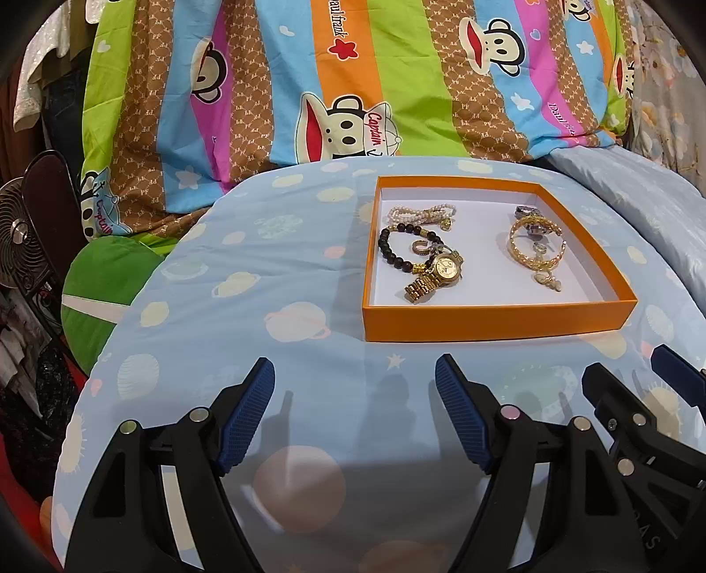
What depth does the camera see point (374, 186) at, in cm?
35.3 centimeters.

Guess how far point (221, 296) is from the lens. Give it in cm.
21.6 centimeters.

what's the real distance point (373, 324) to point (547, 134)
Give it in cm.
61.6 centimeters.

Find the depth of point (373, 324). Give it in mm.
156 millimeters.

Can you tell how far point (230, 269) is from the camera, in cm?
24.5 centimeters.

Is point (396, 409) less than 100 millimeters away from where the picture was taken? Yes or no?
No.

